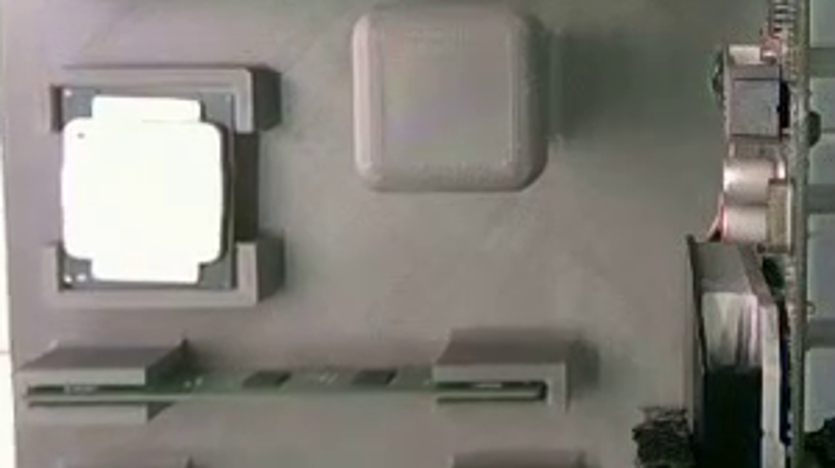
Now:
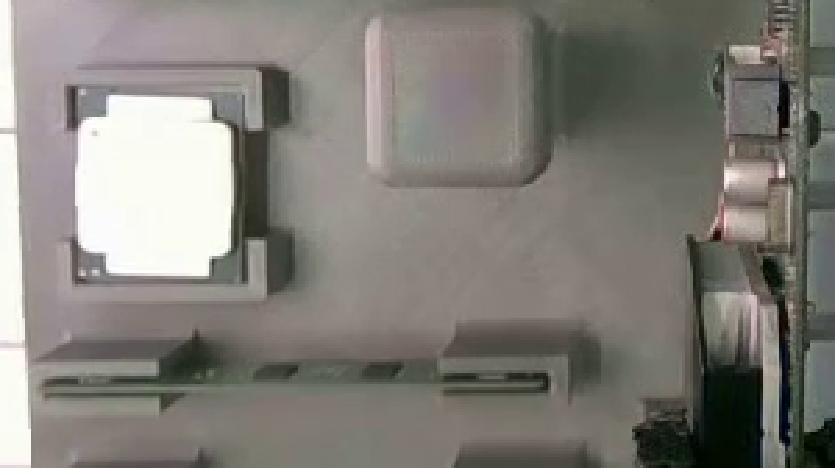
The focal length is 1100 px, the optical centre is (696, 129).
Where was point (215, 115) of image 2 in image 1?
[204, 116]
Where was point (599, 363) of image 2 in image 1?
[597, 370]
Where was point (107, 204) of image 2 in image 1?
[93, 208]
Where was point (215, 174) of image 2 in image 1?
[204, 177]
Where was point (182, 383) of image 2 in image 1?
[170, 391]
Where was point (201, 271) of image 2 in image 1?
[190, 277]
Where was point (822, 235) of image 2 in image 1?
[823, 237]
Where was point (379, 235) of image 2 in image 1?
[373, 239]
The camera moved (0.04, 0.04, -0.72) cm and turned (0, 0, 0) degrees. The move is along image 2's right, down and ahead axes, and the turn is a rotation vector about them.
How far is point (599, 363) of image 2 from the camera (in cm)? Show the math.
In image 1: (597, 370)
Lens distortion: small
Corrected for the turn = (597, 370) rotated by (0, 0, 0) degrees = (597, 370)
Disparity in y = 370 − 363 = 7 px, too small to triangulate
Depth ≈ 32.4 cm
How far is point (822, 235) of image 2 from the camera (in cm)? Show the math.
In image 1: (823, 237)
Lens distortion: small
Corrected for the turn = (823, 237) rotated by (0, 0, 0) degrees = (823, 237)
Disparity in y = 237 − 235 = 2 px, too small to triangulate
Depth ≈ 33.0 cm
